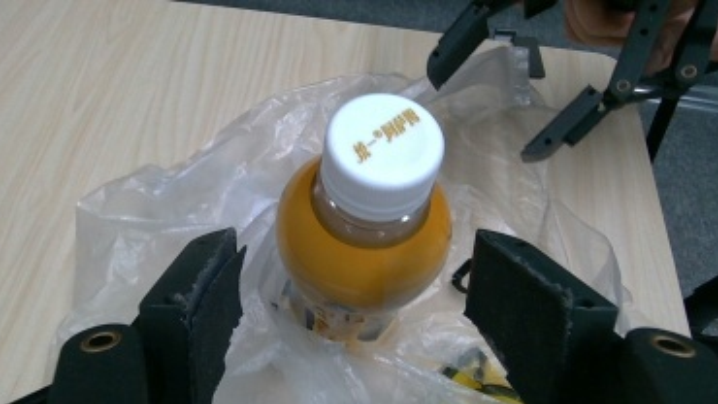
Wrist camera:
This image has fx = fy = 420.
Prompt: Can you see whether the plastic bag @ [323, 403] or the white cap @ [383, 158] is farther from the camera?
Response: plastic bag

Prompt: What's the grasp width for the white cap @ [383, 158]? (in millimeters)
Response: 28

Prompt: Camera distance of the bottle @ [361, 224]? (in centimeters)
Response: 11.4

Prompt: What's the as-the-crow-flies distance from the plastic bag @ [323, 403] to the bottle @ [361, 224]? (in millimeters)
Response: 108

